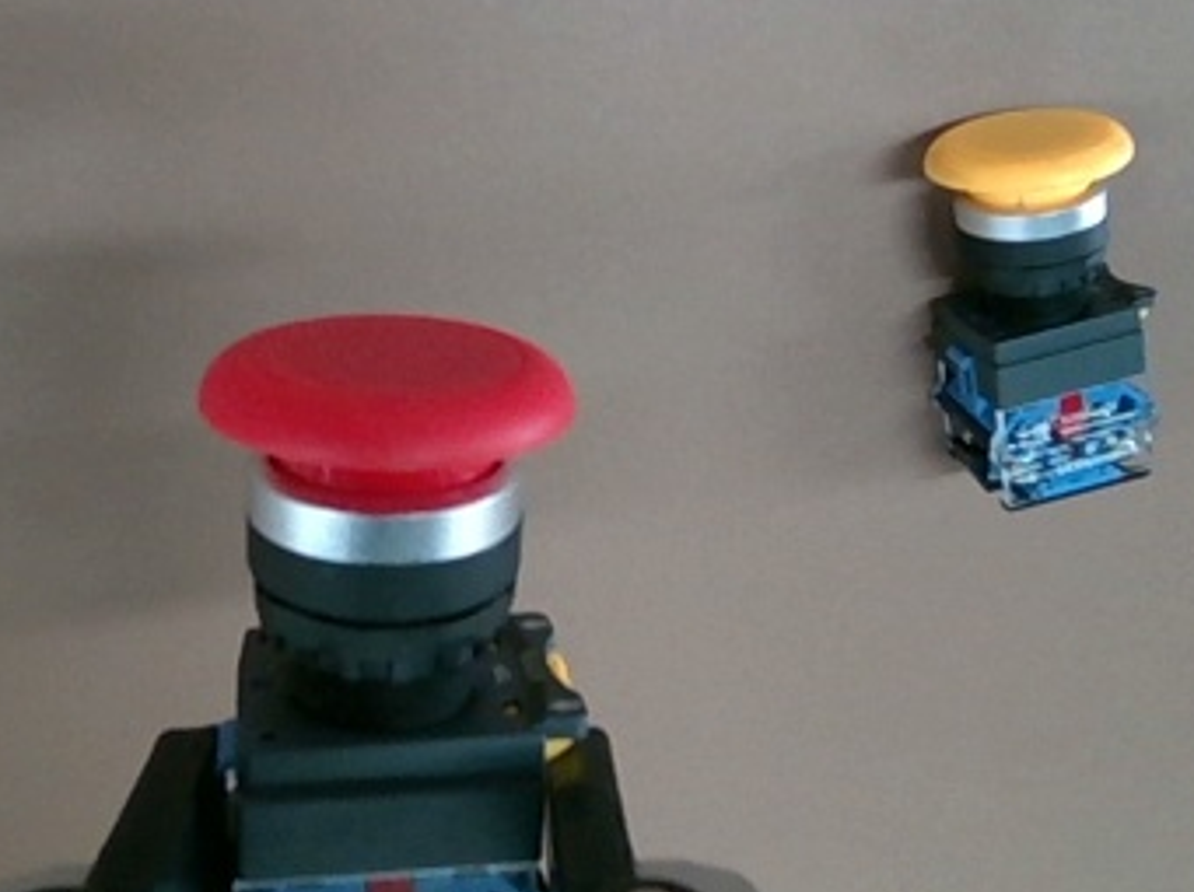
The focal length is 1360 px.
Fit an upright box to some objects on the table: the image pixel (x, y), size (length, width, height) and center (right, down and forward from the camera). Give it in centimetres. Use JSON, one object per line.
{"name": "yellow push button", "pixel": [1013, 159], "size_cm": [3.3, 1.5, 3.2], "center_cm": [8.4, -5.8, 27.7]}

